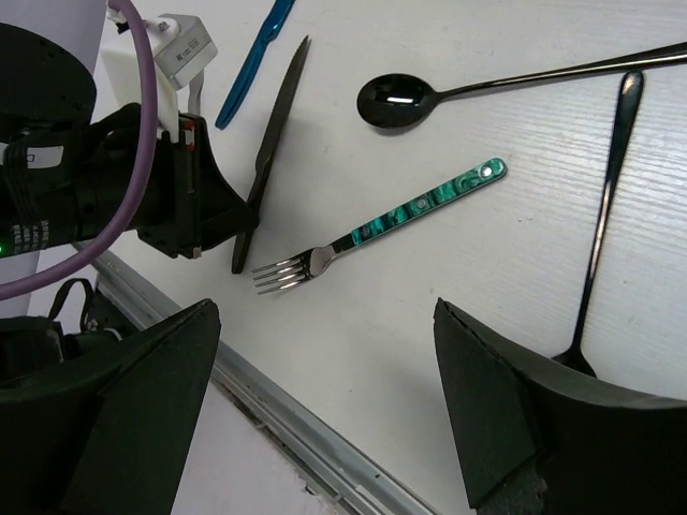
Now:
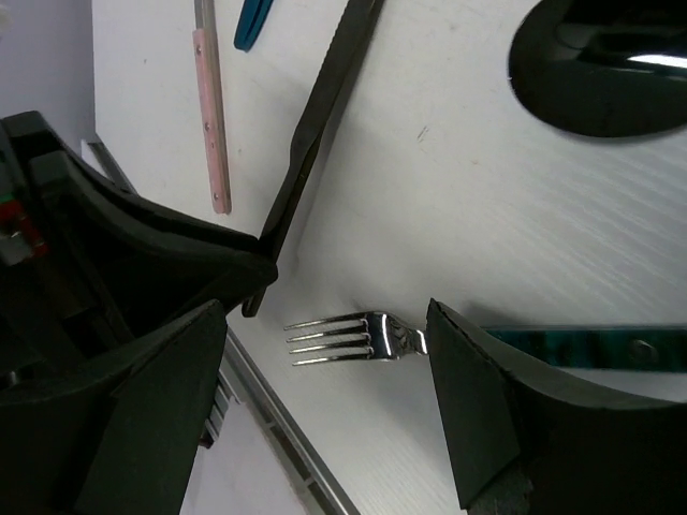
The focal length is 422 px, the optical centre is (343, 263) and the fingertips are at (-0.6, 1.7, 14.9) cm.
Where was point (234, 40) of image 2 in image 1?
[215, 122]
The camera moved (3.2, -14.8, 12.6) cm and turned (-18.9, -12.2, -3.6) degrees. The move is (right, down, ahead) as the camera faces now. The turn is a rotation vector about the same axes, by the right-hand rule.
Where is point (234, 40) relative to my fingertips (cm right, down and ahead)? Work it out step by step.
Match in image 1: (215, 122)
Lens distortion: small
With the camera's turn undone = (215, 122) rotated by (18.9, 12.2, 3.6) degrees = (309, -55)
Parallax in y = -55 - 40 = -95 px
Pixels from centre = -55 - 263 = -318 px
Depth = (focal length * move down - pixels from centre * move ahead) / parallax = (422 * (-14.8) - (-318) * 12.6) / (-95) = (-6245.6 - (-4006.8)) / (-95) = -2238.8 / (-95) = 23.6 cm
Right of the camera: about -6.2 cm
Down from the camera: about -12.7 cm
From the fingertips = (right, down, depth) - fingertips = (-6.2, -12.7, 23.6) - (-0.6, 1.7, 14.9) = (-5.6, -14.4, 8.7) cm
Between the fingers? no
